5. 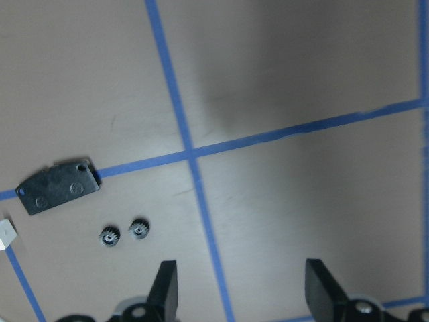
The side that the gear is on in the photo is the left.
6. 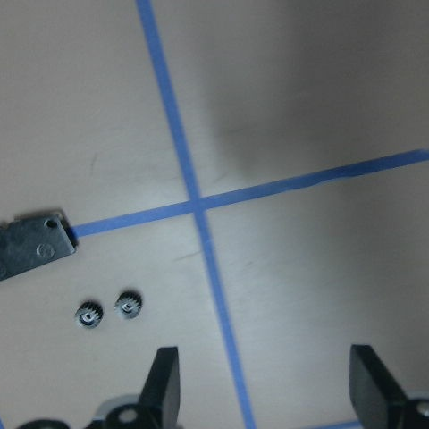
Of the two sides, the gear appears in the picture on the left.
